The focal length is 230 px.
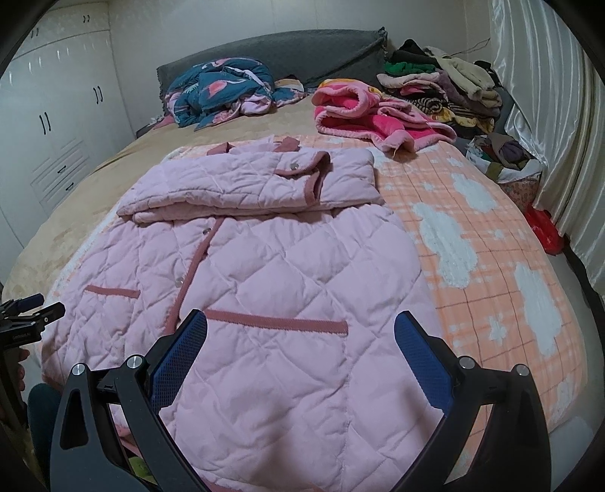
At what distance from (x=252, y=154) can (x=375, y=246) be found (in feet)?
0.919

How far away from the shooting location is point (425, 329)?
0.173m

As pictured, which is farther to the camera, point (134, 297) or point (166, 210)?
point (166, 210)

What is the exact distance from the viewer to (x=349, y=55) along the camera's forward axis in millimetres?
1367

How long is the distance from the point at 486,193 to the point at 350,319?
43.7 cm

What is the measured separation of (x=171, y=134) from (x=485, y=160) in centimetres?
189.2

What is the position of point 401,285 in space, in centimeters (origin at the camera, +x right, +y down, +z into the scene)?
(9.7, 3.5, 20.9)

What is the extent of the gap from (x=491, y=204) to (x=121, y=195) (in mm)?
988

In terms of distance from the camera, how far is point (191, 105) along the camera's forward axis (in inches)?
46.01

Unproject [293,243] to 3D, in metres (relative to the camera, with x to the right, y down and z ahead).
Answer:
(-0.009, -0.007, 0.275)

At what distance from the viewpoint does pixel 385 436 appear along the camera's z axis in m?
0.118

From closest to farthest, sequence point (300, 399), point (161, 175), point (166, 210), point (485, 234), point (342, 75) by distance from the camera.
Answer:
1. point (300, 399)
2. point (485, 234)
3. point (166, 210)
4. point (161, 175)
5. point (342, 75)

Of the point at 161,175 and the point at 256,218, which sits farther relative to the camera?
the point at 161,175

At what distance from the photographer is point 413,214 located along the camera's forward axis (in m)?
0.340

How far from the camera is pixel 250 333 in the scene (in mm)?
194

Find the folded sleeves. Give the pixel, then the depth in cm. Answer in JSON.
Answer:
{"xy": [246, 182], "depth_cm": 32.8}

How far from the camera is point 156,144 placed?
39.81 inches

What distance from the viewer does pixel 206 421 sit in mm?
138
